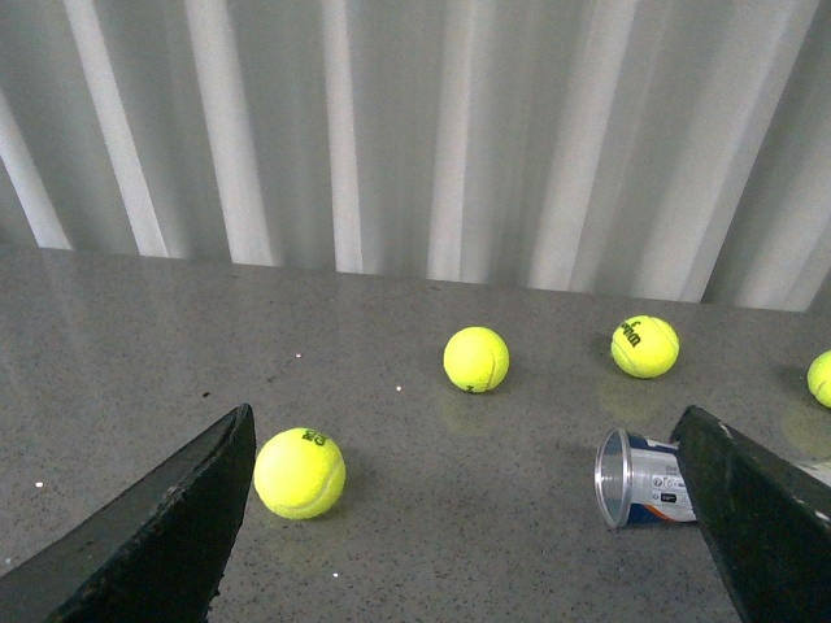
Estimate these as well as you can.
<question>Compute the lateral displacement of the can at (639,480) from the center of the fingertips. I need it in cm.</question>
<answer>Roughly 15 cm to the right.</answer>
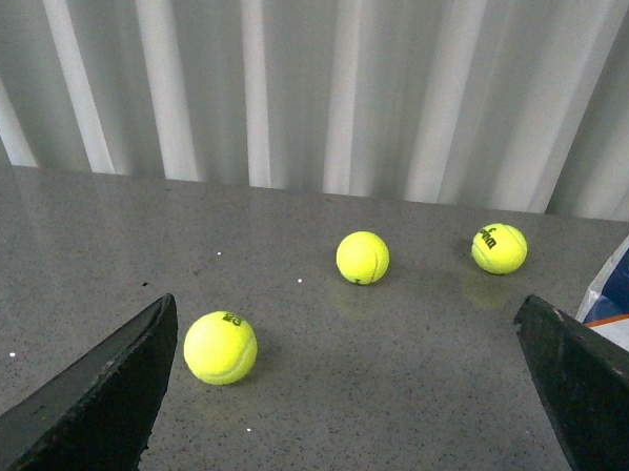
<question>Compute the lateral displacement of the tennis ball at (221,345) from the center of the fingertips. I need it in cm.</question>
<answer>Roughly 8 cm to the left.</answer>
